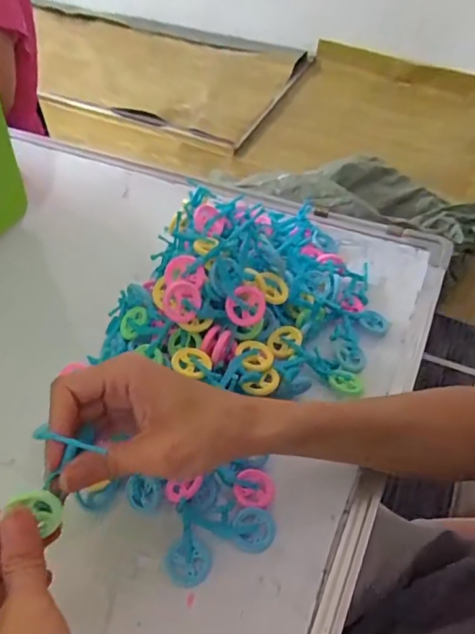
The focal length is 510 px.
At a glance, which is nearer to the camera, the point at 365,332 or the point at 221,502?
the point at 221,502

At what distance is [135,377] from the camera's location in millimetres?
272

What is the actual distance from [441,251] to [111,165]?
0.40m

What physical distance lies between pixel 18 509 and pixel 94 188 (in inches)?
19.17

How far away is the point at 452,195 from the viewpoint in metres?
1.64

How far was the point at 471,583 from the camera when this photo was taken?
34.1 cm

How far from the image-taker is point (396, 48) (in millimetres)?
2606

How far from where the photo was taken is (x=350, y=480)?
36.2cm

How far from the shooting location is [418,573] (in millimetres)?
352

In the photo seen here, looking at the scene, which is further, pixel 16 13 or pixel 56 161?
pixel 16 13

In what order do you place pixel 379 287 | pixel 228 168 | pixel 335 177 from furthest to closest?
pixel 228 168
pixel 335 177
pixel 379 287

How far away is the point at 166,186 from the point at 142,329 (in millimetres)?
274

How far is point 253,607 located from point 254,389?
156 millimetres

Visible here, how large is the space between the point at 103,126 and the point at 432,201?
1.04 metres

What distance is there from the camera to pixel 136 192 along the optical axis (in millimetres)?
641

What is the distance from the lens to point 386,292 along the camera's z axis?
1.724 ft

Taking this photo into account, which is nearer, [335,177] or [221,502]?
[221,502]

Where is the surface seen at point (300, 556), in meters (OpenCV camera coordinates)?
(0.043, 0.162, 0.328)

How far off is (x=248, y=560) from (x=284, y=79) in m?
1.85

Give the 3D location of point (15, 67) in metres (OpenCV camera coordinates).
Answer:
(-0.328, -0.359, 0.807)

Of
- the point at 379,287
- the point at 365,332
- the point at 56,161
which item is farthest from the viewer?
the point at 56,161

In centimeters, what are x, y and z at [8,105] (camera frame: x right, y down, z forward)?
(-35.4, -31.8, 83.4)

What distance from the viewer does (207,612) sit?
0.30 metres
